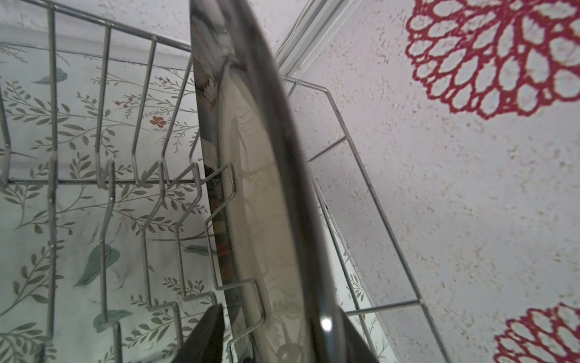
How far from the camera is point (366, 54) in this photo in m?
0.37

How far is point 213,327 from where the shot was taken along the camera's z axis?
79 millimetres

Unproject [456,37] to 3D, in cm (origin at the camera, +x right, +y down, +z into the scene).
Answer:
(19.5, -16.0, 29.8)

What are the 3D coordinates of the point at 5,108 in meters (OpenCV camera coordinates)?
(-0.227, -0.054, 0.180)

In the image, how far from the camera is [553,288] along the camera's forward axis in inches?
10.77

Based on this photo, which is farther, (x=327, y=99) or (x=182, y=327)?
(x=327, y=99)

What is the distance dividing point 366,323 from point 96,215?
1.065ft

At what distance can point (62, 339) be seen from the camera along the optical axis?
14.8 centimetres

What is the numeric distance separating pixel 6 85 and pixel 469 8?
46.1 centimetres

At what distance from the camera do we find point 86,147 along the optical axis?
0.665ft

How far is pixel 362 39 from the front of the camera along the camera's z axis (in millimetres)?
371

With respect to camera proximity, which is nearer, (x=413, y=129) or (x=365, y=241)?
(x=413, y=129)

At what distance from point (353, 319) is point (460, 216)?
0.598ft

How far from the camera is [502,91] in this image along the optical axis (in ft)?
0.91

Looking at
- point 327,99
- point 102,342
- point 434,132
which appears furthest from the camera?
point 327,99

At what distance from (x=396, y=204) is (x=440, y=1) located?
0.25 metres

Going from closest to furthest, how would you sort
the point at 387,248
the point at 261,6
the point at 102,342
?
the point at 102,342 → the point at 261,6 → the point at 387,248

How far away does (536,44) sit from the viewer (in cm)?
25.7

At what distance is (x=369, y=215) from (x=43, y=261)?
15.26 inches

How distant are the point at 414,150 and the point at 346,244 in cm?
18.7

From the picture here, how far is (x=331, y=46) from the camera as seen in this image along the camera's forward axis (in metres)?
0.41

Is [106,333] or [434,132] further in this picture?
[434,132]

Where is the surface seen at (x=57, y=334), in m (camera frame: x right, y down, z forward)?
(-0.151, 0.093, 0.148)
